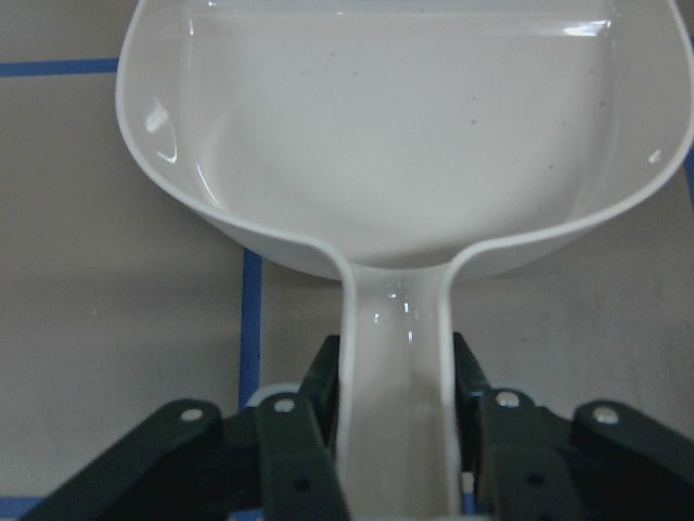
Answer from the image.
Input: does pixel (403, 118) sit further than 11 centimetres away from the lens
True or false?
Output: true
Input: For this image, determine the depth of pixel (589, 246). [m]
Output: roughly 0.281 metres
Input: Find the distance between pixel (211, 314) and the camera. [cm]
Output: roughly 27.1 centimetres
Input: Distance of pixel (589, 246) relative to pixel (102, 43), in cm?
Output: roughly 33.1 centimetres
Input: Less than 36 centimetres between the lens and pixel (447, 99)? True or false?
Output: true
